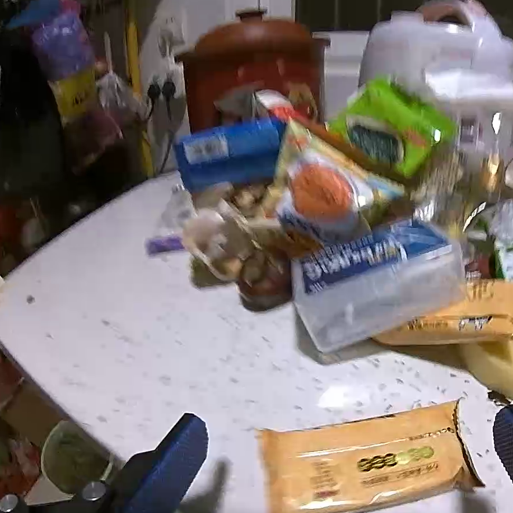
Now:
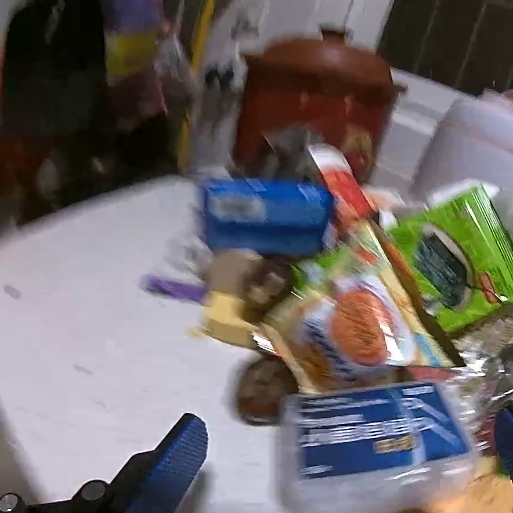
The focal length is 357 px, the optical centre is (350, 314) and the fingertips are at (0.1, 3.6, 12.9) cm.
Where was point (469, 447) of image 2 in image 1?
[450, 241]
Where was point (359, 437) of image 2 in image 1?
[349, 263]
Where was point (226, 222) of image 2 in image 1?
[197, 164]
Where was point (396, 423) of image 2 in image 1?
[378, 246]
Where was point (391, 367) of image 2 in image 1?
[359, 213]
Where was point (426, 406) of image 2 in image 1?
[403, 230]
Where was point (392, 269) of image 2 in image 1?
[325, 144]
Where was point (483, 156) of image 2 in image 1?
[400, 63]
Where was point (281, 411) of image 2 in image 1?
[288, 277]
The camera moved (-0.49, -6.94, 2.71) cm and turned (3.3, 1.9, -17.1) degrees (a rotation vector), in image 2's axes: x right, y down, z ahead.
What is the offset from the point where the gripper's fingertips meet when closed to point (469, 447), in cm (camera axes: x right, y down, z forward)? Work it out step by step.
In image 1: (450, 241)
Lens distortion: too large to triangulate
Depth: about 14.5 cm
Right of the camera: about 5.3 cm
Down from the camera: about 5.9 cm
Offset = (right, down, depth) - fingertips = (5.3, 5.9, 14.5) - (0.1, 3.6, 12.9) = (5.2, 2.3, 1.6) cm
Is that point where the fingertips would close? no
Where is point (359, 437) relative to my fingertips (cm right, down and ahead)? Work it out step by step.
In image 1: (349, 263)
Lens distortion: small
With the camera's turn undone = (349, 263) rotated by (-3.3, -1.9, 17.1) degrees = (349, 284)
Parallax in y = 284 - 437 = -153 px
Pixels from centre = 284 - 314 = -30 px
Depth = (focal length * move down - pixels from centre * move ahead) / parallax = (357 * (-6.94) - (-30) * 2.71) / (-153) = (-2477.58 - (-81.3)) / (-153) = -2396.28 / (-153) = 15.7 cm
Right of the camera: about 0.4 cm
Down from the camera: about 5.6 cm
Offset = (right, down, depth) - fingertips = (0.4, 5.6, 15.7) - (0.1, 3.6, 12.9) = (0.3, 2.0, 2.8) cm
Is that point where the fingertips would close? no
